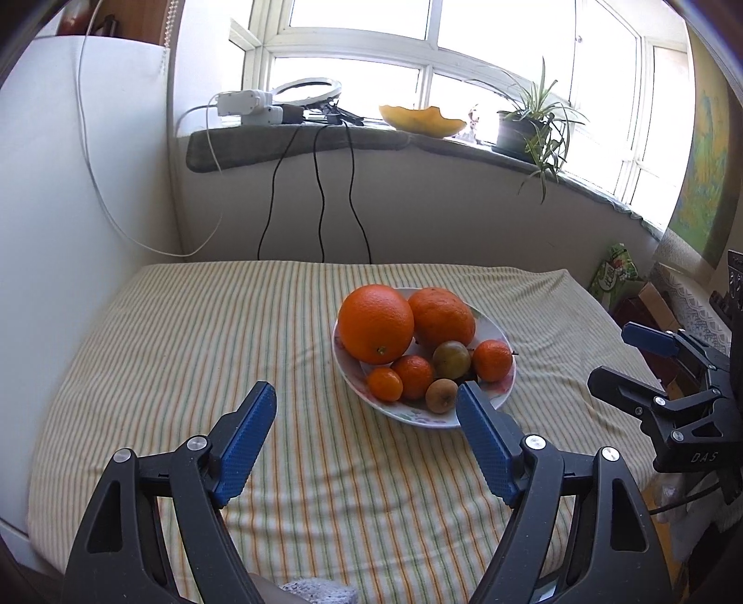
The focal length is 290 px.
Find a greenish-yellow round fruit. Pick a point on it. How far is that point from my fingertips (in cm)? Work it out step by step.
Where the fingertips would meet: pixel (365, 383), depth ≈ 13.1 cm
Greenish-yellow round fruit: pixel (452, 359), depth ≈ 23.1 cm
Ahead = object depth − fingertip depth = 23.1 − 13.1 = 10.0 cm
Right of the fingertips ≈ 7.3 cm
Down from the fingertips ≈ 0.8 cm
Total distance = √(ahead² + right² + down²) = √(10.0² + 7.3² + 0.8²) = 12.4 cm
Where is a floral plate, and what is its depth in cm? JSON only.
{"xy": [503, 385], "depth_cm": 23.1}
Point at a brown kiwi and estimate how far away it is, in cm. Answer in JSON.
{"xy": [441, 395], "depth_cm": 20.9}
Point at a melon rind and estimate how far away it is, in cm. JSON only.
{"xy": [421, 120], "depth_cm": 44.4}
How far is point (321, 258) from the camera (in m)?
0.568
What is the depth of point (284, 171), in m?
0.457
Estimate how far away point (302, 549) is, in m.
0.133
